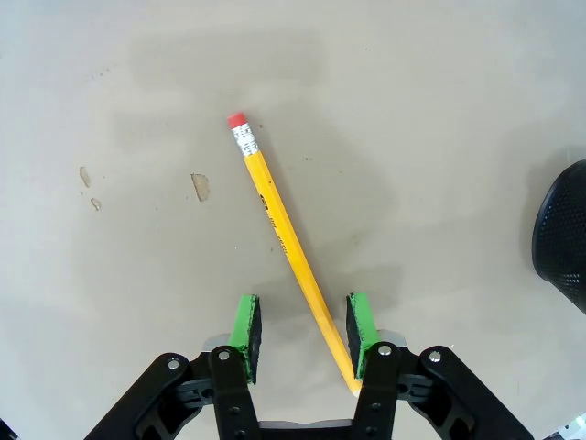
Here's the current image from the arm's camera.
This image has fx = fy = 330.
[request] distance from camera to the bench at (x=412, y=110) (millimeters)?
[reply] The depth is 128 millimeters.
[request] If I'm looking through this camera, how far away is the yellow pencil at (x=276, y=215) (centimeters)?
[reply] Somewhere near 13.8 centimeters.
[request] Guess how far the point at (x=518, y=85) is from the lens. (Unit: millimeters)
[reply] The depth is 123 millimeters.
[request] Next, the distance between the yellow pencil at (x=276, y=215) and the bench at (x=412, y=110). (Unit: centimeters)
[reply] Around 7.3 centimeters, point to point.
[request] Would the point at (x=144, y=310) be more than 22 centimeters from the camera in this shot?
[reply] no
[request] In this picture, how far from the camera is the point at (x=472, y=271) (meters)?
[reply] It's roughly 0.158 meters from the lens.
